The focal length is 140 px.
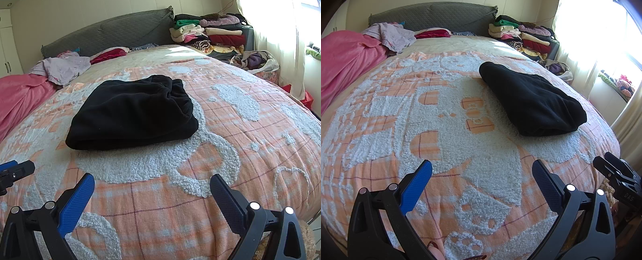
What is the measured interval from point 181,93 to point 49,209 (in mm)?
257

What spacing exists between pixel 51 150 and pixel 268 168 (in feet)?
1.27

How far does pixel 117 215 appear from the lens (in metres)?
0.14

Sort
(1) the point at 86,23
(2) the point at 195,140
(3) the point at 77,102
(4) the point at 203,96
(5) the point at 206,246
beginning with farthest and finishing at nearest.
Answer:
(1) the point at 86,23 → (3) the point at 77,102 → (4) the point at 203,96 → (2) the point at 195,140 → (5) the point at 206,246

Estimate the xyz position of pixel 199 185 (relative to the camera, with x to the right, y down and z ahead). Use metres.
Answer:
(0.047, 0.066, 0.158)

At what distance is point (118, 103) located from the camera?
0.691ft

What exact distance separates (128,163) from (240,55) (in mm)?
1724

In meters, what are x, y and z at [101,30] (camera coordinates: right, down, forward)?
(-0.831, -1.478, 1.595)

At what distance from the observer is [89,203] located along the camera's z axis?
14.8cm

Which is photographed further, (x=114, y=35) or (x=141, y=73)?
(x=114, y=35)

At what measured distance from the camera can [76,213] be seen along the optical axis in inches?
2.72

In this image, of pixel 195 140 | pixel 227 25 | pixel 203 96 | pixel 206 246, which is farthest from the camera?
pixel 227 25

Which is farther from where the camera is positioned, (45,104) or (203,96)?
(45,104)

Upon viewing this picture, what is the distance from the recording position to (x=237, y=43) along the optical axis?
4.384ft

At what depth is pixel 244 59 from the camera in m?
1.19

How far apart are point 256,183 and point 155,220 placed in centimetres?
12.9

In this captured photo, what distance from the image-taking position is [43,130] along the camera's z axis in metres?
0.32

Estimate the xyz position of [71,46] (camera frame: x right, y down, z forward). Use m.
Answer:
(-1.321, -1.296, 1.599)

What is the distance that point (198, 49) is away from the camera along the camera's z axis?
1393 mm

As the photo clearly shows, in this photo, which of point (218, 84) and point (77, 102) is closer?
point (218, 84)

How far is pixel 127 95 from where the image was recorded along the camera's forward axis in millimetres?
218

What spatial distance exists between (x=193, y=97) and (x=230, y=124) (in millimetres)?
120

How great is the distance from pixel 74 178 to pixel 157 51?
4.488 ft
